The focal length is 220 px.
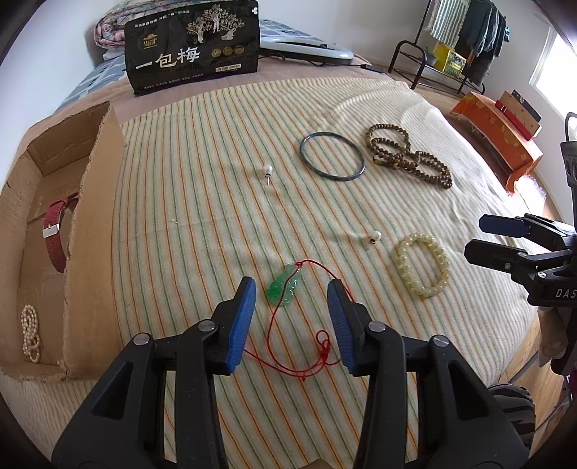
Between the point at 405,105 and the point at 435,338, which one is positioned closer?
the point at 435,338

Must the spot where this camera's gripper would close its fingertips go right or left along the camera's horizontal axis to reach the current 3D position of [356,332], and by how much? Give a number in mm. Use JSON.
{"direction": "right", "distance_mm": 24}

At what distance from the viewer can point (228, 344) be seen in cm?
6.4

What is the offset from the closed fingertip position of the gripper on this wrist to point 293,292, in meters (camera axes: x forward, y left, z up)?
(0.014, -0.003, -0.008)

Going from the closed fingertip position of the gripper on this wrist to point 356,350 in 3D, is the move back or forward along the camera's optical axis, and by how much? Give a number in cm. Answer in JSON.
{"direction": "back", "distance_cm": 6.7}

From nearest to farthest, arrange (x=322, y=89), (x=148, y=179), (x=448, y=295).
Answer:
1. (x=448, y=295)
2. (x=148, y=179)
3. (x=322, y=89)

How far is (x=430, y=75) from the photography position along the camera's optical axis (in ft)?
5.409

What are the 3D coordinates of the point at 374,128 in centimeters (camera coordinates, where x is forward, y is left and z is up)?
(25.1, -10.9, 12.8)

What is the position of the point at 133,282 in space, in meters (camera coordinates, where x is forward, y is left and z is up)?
(0.129, 0.114, -0.040)

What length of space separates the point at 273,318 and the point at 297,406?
63 millimetres

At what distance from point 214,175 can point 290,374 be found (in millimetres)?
168

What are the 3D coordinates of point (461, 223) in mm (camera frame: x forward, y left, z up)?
(200, -199, 5)

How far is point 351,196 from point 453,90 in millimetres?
3136

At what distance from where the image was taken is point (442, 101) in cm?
139.0

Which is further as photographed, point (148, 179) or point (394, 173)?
point (394, 173)

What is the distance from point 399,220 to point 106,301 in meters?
0.246

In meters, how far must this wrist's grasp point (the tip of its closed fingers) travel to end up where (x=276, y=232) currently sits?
0.047

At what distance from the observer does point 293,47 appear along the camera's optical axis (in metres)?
0.350

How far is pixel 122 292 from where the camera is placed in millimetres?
124

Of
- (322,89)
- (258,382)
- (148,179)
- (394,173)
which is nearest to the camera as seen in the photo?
(258,382)

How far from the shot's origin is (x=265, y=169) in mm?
192

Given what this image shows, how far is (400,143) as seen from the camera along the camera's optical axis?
25.2 centimetres

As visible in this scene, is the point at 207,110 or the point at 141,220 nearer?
the point at 141,220

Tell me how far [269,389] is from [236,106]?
0.294m

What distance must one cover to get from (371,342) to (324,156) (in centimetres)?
18.6

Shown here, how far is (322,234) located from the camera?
17.0 cm

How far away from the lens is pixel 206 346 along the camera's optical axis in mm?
63
